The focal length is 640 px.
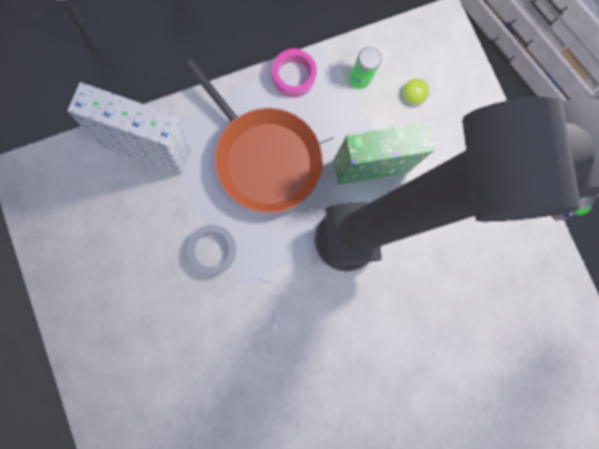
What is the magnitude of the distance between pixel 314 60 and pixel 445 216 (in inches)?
29.84

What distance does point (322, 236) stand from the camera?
1.406m

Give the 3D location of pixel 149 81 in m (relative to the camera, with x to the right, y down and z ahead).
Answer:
(-0.562, -0.532, 2.351)

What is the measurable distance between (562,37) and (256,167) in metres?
1.340

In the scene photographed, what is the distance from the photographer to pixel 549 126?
666 millimetres

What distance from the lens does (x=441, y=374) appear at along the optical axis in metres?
1.422

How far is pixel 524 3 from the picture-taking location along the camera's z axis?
92.23 inches

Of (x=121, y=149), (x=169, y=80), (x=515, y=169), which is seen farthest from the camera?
(x=169, y=80)

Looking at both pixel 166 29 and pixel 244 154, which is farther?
pixel 166 29

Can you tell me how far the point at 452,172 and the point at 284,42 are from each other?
5.787ft

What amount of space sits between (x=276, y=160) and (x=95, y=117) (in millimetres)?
436

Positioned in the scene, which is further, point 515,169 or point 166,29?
point 166,29

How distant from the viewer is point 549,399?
4.700 feet

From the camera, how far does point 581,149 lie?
0.768 m

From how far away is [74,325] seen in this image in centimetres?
137.7

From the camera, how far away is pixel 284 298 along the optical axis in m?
1.418

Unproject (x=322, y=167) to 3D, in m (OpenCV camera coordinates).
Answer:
(0.050, -0.126, 1.415)

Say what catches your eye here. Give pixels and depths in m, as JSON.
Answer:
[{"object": "box", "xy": [130, 127], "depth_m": 1.169}, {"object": "can", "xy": [365, 68], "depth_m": 1.363}, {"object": "pan", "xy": [264, 155], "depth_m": 1.451}]
